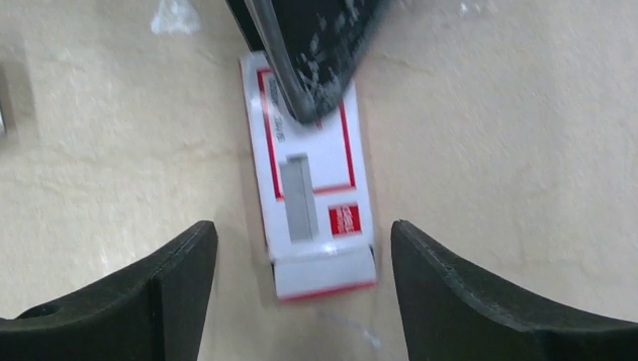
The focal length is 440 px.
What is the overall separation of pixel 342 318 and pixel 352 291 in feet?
0.035

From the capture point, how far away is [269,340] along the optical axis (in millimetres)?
161

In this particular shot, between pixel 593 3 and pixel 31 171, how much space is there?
0.217 m

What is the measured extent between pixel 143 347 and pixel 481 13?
157 mm

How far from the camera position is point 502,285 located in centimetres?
9.0

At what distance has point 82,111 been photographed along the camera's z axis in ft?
0.497

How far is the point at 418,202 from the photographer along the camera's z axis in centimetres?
16.5

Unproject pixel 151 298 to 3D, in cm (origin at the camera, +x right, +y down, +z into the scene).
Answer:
(-3.4, 2.4, 8.7)

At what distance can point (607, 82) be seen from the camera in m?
0.172

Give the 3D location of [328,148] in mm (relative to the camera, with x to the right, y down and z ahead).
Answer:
(3, -11, 150)

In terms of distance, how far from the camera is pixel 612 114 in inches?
6.78

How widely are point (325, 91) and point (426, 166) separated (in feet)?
0.197

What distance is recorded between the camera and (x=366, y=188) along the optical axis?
0.502 feet

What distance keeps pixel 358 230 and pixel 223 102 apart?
0.215 feet

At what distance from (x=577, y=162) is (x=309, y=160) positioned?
0.106 m

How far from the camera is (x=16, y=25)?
0.148 metres

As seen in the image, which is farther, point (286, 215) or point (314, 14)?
point (286, 215)

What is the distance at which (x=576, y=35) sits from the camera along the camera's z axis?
17.0cm

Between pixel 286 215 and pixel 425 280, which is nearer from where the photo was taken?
pixel 425 280

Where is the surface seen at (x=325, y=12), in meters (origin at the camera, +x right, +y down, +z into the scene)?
(0.001, -0.041, 0.108)

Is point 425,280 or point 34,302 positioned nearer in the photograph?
point 425,280
